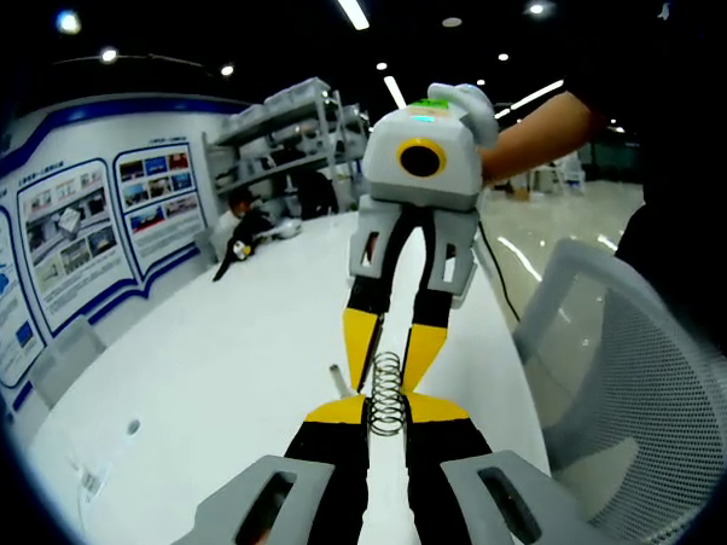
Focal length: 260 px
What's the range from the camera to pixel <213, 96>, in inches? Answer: ~87.1in
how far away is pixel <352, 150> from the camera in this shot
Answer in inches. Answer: ~121.0in
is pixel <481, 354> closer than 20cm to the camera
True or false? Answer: False
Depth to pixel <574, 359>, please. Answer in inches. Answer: ~8.3in
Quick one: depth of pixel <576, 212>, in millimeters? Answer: ~3103mm
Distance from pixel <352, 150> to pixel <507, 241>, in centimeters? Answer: ~225.3cm
